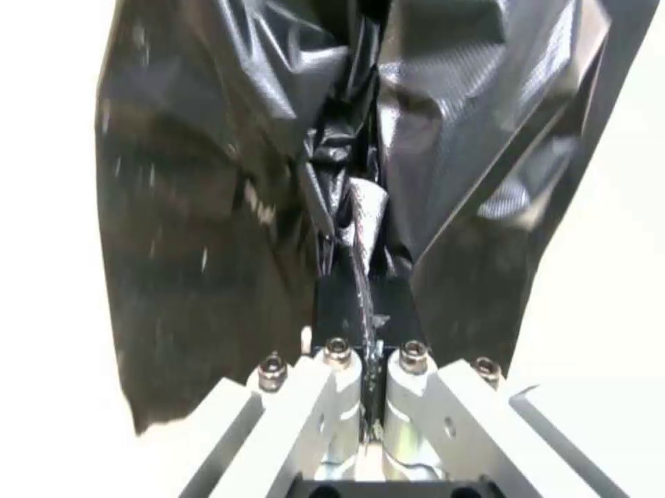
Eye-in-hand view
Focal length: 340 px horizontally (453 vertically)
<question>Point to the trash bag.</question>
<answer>[350, 206]</answer>
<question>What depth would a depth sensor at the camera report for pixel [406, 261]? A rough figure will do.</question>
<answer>From the viewpoint of this photo, pixel [406, 261] is 13 centimetres away.</answer>
